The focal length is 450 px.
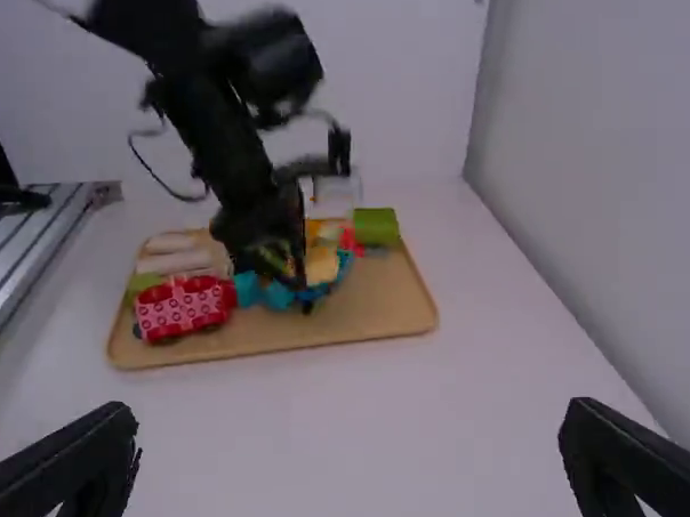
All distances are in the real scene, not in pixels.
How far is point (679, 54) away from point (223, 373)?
534mm

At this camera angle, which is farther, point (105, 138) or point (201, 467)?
point (105, 138)

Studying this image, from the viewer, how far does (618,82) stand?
0.476m

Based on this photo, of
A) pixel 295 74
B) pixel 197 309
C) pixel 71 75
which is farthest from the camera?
pixel 71 75

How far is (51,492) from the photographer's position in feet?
0.228

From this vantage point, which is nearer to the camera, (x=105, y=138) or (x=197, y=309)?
(x=197, y=309)

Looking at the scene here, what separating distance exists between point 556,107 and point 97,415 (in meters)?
0.643

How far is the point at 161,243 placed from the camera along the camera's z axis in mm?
653

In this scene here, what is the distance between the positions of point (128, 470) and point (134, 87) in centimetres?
73.5

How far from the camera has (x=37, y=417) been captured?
428mm

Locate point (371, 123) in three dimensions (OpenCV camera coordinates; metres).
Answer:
(0.047, -0.234, 0.779)

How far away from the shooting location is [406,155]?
822 millimetres

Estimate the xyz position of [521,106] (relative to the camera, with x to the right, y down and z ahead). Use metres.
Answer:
(0.267, -0.230, 0.673)

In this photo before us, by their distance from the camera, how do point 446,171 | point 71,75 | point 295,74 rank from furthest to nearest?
1. point 446,171
2. point 71,75
3. point 295,74

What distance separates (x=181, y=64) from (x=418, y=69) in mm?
515

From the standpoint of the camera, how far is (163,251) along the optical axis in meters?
0.646

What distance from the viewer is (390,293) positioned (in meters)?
0.576

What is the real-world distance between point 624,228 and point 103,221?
744mm

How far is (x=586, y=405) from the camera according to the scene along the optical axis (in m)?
0.085

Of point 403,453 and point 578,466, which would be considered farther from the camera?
point 403,453

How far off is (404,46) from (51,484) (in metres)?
0.758

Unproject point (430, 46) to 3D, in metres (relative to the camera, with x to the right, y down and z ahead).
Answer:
(0.137, -0.342, 0.718)

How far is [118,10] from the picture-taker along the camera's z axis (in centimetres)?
28.1
